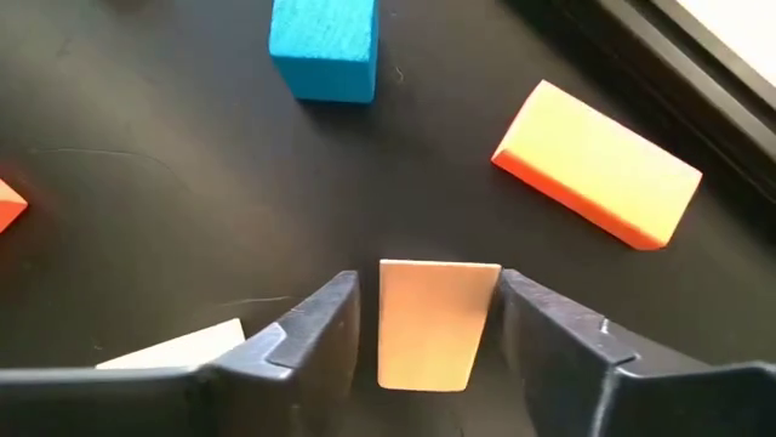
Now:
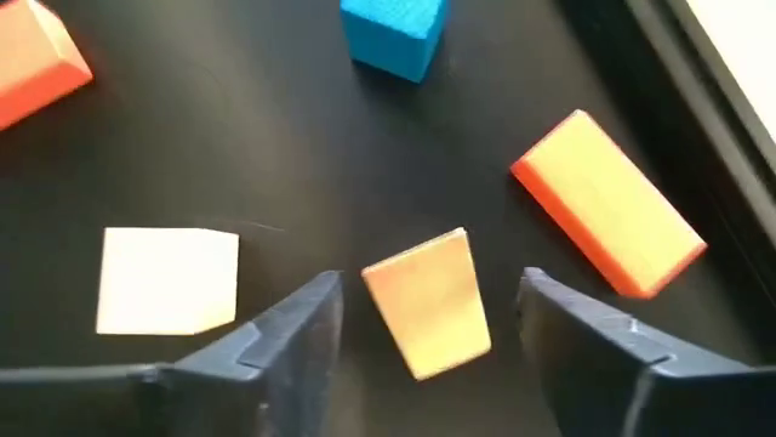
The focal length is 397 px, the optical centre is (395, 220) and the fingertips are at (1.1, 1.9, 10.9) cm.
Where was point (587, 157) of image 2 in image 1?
[563, 126]
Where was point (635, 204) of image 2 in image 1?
[624, 158]
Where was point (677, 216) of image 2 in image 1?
[668, 156]
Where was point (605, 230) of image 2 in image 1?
[601, 192]
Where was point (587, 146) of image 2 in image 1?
[560, 115]
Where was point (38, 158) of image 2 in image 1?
out of view
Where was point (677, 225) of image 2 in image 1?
[671, 167]
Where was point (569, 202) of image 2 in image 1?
[557, 175]
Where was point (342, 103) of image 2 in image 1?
[299, 146]
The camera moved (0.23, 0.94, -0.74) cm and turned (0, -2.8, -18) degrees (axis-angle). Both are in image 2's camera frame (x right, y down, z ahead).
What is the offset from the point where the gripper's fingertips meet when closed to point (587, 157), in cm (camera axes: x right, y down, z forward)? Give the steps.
Match in image 1: (563, 126)
Lens distortion: small
Corrected for the turn = (563, 126) rotated by (0, 2.8, 18) degrees = (608, 185)
Parallax in y = 185 - 157 = 28 px
Pixels from centre = 185 - 220 = -35 px
Depth = (focal length · move down - pixels from centre · move ahead) / parallax = (397 · 0.94 - (-35) · (-0.74)) / 28 = (373.18 - 25.9) / 28 = 347.28 / 28 = 12.4 cm
Right of the camera = (x - centre x) · depth / focal length = (587 - 395) · 12.4 / 397 = 6.0 cm
Down from the camera = (y - centre y) · depth / focal length = (157 - 220) · 12.4 / 397 = -2.0 cm
From the fingertips = (right, down, depth) - fingertips = (6.0, -2.0, 12.4) - (1.1, 1.9, 10.9) = (4.9, -3.9, 1.5) cm
Would the fingertips close on that exact spot? no
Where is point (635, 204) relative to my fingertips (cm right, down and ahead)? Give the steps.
Match in image 1: (624, 158)
Lens distortion: small
Corrected for the turn = (624, 158) rotated by (0, 2.8, 18) degrees = (659, 235)
Parallax in y = 235 - 204 = 31 px
Pixels from centre = 235 - 220 = 15 px
Depth = (focal length · move down - pixels from centre · move ahead) / parallax = (397 · 0.94 - 15 · (-0.74)) / 31 = (373.18 - (-11.1)) / 31 = 384.28 / 31 = 12.4 cm
Right of the camera = (x - centre x) · depth / focal length = (635 - 395) · 12.4 / 397 = 7.5 cm
Down from the camera = (y - centre y) · depth / focal length = (204 - 220) · 12.4 / 397 = -0.5 cm
From the fingertips = (right, down, depth) - fingertips = (7.5, -0.5, 12.4) - (1.1, 1.9, 10.9) = (6.4, -2.4, 1.5) cm
Would the fingertips close on that exact spot? no
